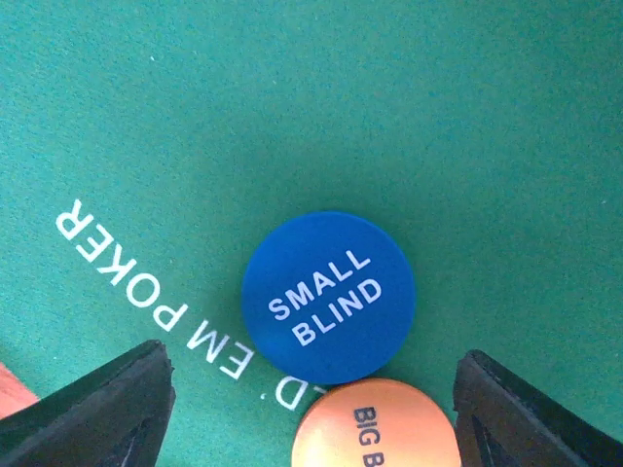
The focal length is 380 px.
Measured across, the blue disc near (329, 284) comes to forty-eight millimetres.
Along the camera's viewing axis, the orange disc near (373, 422) is one hundred nine millimetres out.
The blue disc near (329, 284) appears at a camera distance of one hundred five millimetres.
The distance of the blue disc near (329, 284) from the orange disc near (373, 422) is about forty-two millimetres.
